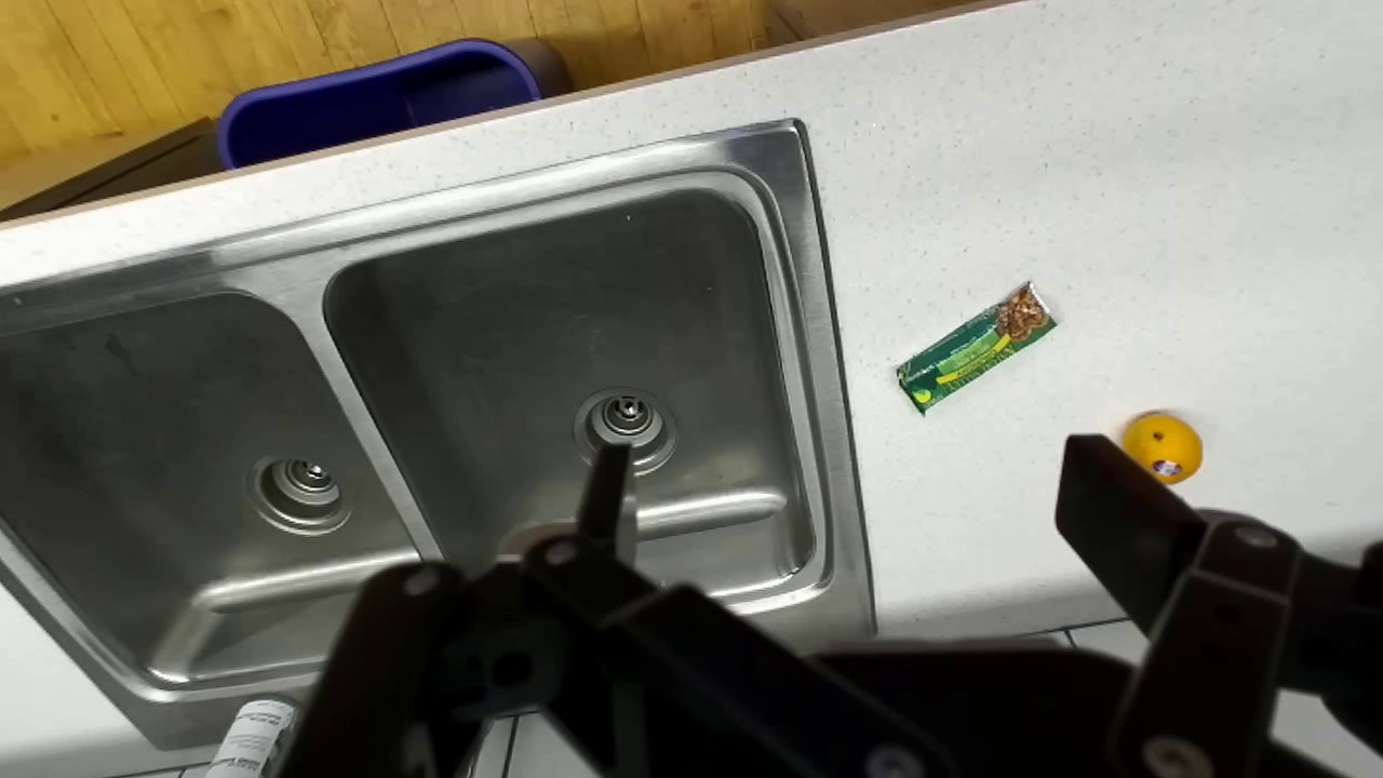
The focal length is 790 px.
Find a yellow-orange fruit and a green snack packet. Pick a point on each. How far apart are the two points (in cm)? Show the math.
Yellow-orange fruit: pixel (1164, 445), depth ≈ 68.8 cm
Green snack packet: pixel (977, 348), depth ≈ 65.8 cm
Offset across the image ≈ 19.3 cm
Depth offset = 68.8 − 65.8 = 3.0 cm
Distance = √(offset across the image² + depth offset²) = √(19.3² + 3.0²) = 19.5 cm
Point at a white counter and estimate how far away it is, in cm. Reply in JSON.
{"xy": [974, 195], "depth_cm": 59.1}
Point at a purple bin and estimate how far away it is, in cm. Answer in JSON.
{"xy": [346, 115], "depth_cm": 91.3}
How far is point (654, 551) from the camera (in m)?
0.890
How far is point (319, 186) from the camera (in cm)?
58.1
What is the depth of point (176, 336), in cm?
76.9
